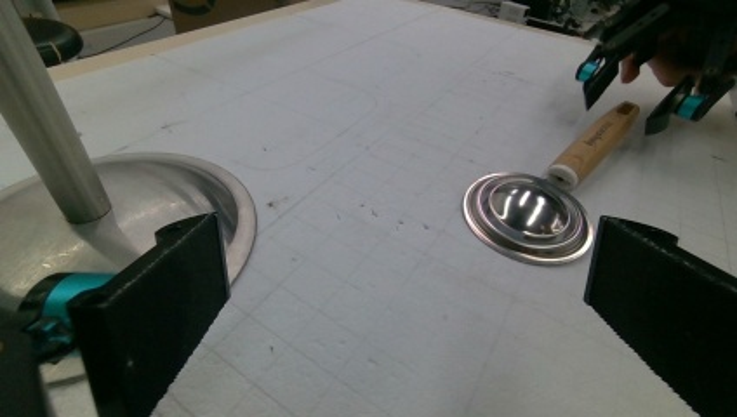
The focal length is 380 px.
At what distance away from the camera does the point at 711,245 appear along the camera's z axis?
0.721ft

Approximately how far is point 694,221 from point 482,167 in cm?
13.5

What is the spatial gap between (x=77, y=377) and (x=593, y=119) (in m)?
0.397

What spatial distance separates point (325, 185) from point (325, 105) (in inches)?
4.33

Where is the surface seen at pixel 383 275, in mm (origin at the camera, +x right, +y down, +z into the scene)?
(8, 33, 183)

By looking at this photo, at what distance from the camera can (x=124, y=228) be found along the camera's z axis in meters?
0.187

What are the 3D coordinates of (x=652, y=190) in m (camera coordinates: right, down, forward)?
(0.199, -0.012, 0.260)

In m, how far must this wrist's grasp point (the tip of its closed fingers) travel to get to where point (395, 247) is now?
0.087

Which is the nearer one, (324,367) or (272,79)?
(324,367)

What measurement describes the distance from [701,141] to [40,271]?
469 mm

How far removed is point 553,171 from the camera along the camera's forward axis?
24.9 cm

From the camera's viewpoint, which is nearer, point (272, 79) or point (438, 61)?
point (272, 79)

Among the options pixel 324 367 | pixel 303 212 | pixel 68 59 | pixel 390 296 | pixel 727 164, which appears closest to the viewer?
pixel 324 367

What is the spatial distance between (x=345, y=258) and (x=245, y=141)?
12.7 cm

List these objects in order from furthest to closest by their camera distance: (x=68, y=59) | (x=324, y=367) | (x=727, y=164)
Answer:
(x=68, y=59)
(x=727, y=164)
(x=324, y=367)

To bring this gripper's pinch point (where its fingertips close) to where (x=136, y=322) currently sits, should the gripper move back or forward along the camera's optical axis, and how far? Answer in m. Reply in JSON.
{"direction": "back", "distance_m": 0.053}

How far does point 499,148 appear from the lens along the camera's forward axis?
285mm

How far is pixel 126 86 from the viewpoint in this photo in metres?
0.316

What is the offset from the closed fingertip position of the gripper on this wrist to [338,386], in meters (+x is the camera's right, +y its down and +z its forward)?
(-0.021, 0.060, 0.028)

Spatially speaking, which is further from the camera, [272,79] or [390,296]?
[272,79]

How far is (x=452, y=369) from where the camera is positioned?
0.149 m

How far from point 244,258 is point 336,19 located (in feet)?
1.365

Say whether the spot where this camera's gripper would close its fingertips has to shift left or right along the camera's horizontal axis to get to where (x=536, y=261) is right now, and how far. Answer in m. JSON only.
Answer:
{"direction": "right", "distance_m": 0.079}

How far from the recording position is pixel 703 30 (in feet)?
0.901

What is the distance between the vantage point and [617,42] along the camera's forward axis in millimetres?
294

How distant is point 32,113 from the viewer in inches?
5.74

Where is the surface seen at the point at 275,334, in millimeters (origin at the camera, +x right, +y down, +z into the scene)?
(-37, 52, 154)
